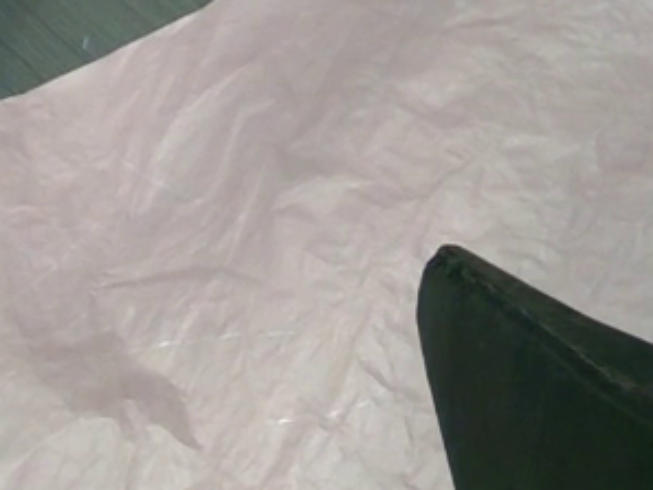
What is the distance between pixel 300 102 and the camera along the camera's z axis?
0.455 m

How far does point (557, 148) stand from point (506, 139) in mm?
21

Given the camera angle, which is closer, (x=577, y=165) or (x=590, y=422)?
(x=590, y=422)

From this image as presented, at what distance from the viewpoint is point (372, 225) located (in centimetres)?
43.4

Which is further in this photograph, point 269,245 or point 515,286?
point 269,245

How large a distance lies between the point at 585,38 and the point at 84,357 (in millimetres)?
277

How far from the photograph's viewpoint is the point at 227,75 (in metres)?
0.474

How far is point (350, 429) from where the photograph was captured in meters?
0.426

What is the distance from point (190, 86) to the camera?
482 millimetres

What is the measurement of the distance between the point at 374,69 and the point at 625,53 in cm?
10.5

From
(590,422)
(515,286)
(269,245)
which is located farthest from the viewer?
(269,245)

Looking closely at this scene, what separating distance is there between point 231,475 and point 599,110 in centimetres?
22.4

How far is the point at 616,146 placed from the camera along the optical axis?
39.7cm

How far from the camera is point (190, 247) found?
47.0 centimetres

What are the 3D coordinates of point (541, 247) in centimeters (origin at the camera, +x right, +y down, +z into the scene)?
(8.4, 0.0, 40.4)

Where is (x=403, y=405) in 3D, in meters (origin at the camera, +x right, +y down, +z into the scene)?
(0.030, 0.066, 0.419)

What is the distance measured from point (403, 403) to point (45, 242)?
0.683ft

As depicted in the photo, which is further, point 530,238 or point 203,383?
point 203,383

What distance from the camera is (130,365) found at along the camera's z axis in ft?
1.541

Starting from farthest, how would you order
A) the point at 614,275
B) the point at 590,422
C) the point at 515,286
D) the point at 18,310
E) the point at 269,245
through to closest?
1. the point at 18,310
2. the point at 269,245
3. the point at 614,275
4. the point at 515,286
5. the point at 590,422

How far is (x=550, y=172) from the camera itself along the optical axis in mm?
406

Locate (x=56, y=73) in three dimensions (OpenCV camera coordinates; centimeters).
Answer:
(-15.4, -9.8, 52.3)
